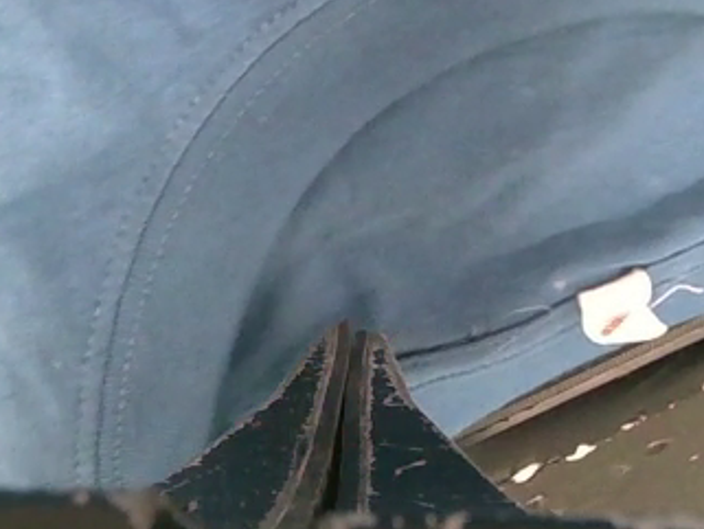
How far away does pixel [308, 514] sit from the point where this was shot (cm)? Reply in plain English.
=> 7.4cm.
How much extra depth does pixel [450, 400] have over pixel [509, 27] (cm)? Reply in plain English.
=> My estimate is 3.7cm.
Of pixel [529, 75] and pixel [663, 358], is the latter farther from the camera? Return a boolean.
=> True
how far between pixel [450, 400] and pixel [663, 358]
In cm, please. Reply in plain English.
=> Estimated: 5.4cm.
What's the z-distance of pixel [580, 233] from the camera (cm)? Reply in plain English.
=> Looks like 14.8cm.
